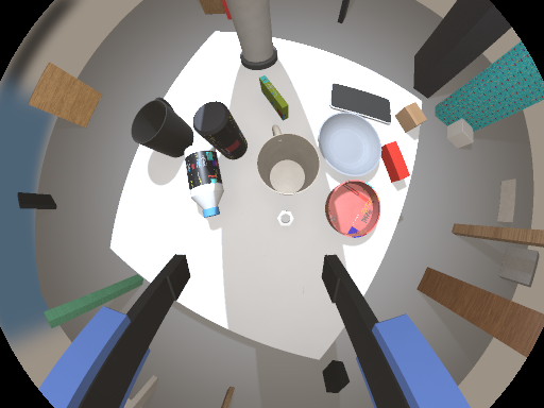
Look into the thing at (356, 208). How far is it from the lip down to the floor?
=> Approximately 3 cm.
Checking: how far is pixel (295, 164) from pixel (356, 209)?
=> Approximately 14 cm.
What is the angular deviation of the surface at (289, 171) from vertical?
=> Approximately 90°.
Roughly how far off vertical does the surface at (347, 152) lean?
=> Approximately 90°.
